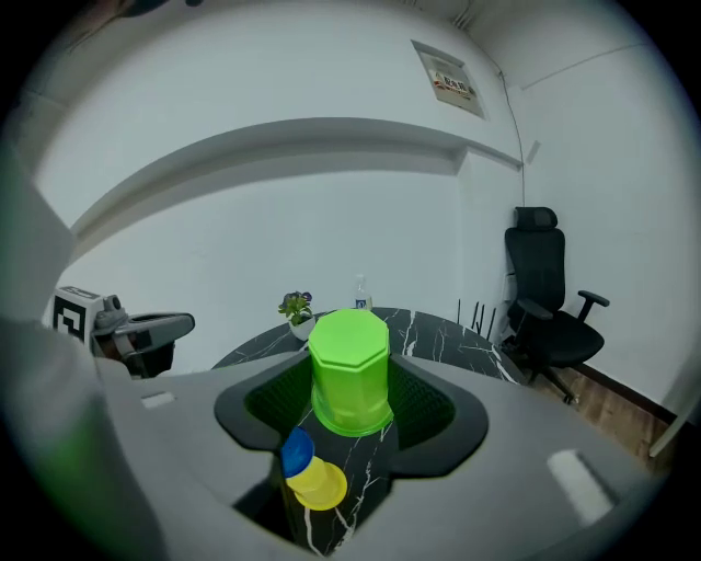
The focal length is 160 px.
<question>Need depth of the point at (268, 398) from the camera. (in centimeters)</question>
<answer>It's 6.2 cm away.</answer>
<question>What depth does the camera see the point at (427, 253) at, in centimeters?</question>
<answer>Close to 82.8 cm.</answer>
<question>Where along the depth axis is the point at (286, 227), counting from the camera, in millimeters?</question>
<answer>649 mm, roughly.</answer>
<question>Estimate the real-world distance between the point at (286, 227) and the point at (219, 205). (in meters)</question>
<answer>The distance is about 0.317 m.</answer>
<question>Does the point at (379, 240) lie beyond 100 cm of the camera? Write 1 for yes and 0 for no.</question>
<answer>0</answer>
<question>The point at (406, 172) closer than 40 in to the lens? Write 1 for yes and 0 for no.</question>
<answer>1</answer>
